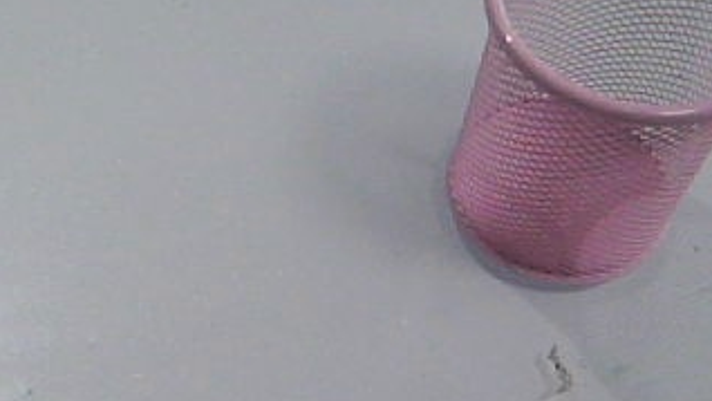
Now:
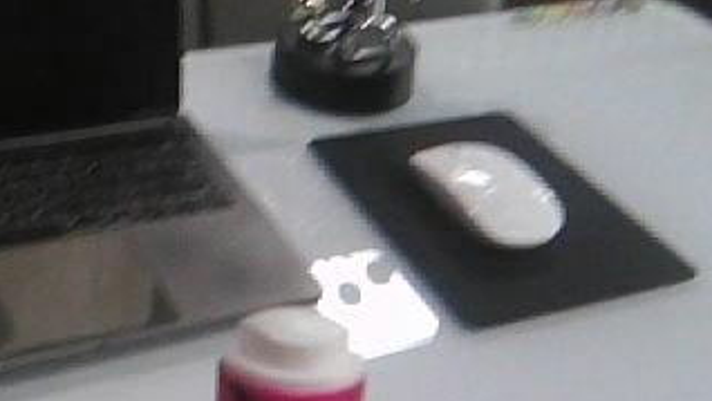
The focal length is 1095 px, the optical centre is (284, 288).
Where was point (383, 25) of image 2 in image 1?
out of view
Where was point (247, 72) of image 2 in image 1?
out of view
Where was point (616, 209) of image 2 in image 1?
out of view
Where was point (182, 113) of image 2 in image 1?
out of view
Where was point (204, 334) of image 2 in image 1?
out of view
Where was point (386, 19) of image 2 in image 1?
out of view
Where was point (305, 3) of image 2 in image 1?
out of view
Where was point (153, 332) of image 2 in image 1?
out of view
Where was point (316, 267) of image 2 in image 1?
out of view
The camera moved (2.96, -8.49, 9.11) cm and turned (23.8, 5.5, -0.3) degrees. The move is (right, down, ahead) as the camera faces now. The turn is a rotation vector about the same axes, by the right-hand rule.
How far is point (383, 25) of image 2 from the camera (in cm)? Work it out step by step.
Same point in image 1: out of view, so can't triangulate
Depth ≈ 77.1 cm
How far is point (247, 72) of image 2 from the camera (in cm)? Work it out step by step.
Same point in image 1: out of view, so can't triangulate
Depth ≈ 80.0 cm
